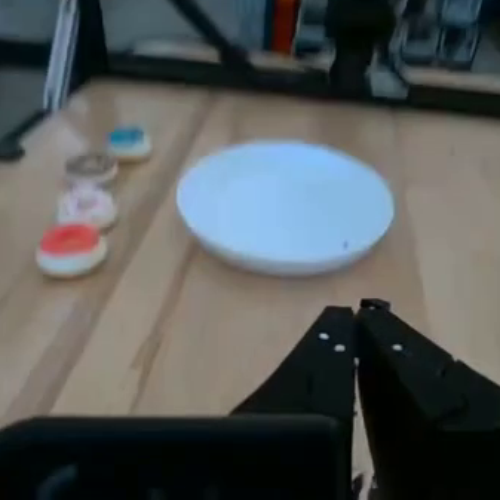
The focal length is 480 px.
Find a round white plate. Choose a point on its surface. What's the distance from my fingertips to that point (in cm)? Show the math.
Where the fingertips would meet: at (353, 317), depth ≈ 10.9 cm
Round white plate: at (285, 202), depth ≈ 46.0 cm
Forward = object depth - fingertip depth = 46.0 - 10.9 = 35.1 cm
Right of the fingertips ≈ -3.1 cm
Down from the fingertips ≈ -5.0 cm
Straight-line distance = √(forward² + right² + down²) = √(35.1² + (-3.1)² + (-5.0)²) = 35.6 cm
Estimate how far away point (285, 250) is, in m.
0.402
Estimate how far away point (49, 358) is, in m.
0.305
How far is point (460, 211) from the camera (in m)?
0.482
